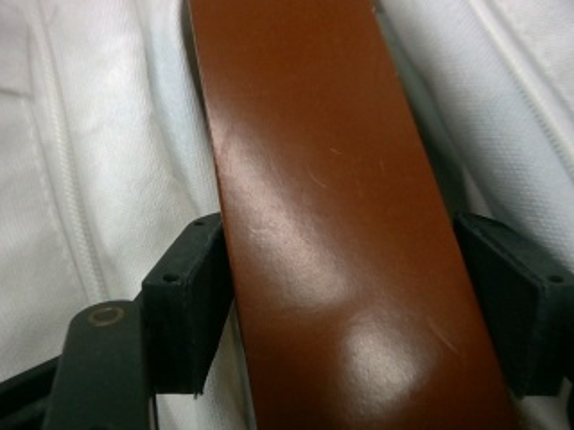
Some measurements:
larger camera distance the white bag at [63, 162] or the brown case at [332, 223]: the white bag
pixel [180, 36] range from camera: 0.125 meters
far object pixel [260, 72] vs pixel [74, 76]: pixel [74, 76]
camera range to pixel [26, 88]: 0.161 meters
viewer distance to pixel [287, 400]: 0.074 meters
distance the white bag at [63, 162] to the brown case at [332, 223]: 0.116 meters
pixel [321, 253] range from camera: 0.081 meters
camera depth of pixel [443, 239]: 0.082 meters
